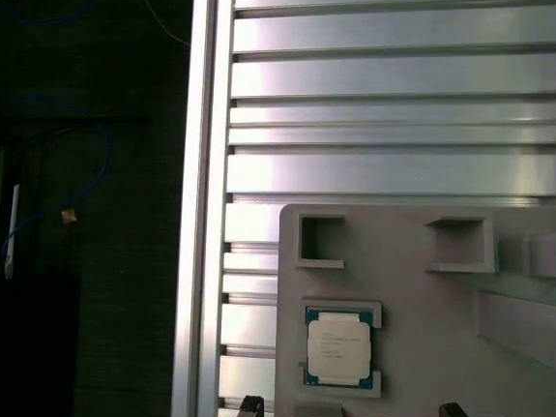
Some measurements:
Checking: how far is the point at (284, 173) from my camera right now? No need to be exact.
0.30 m, roughly.
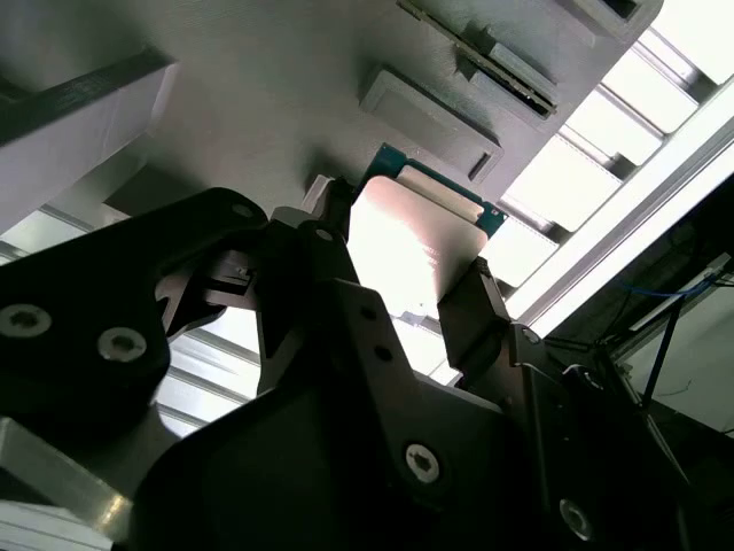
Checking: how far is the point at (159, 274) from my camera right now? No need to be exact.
0.08 m, roughly.
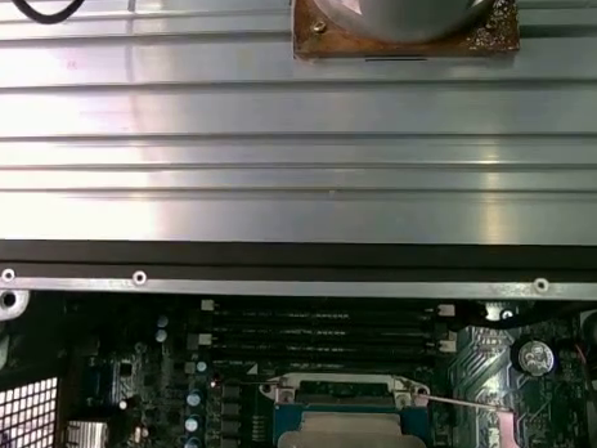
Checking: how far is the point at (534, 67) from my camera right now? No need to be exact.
0.36 m, roughly.
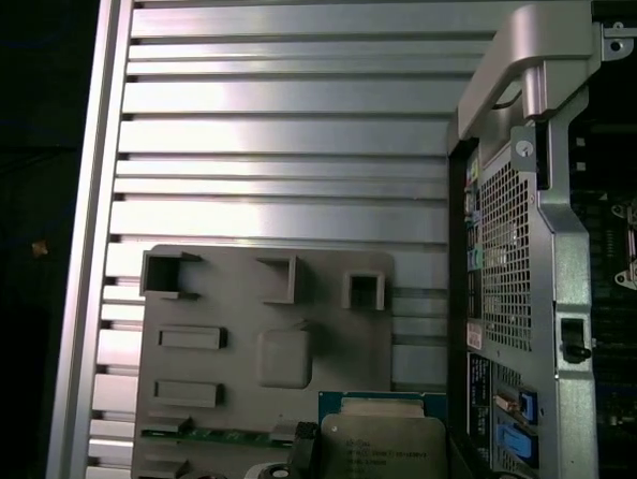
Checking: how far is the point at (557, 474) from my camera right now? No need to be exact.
0.19 m, roughly.
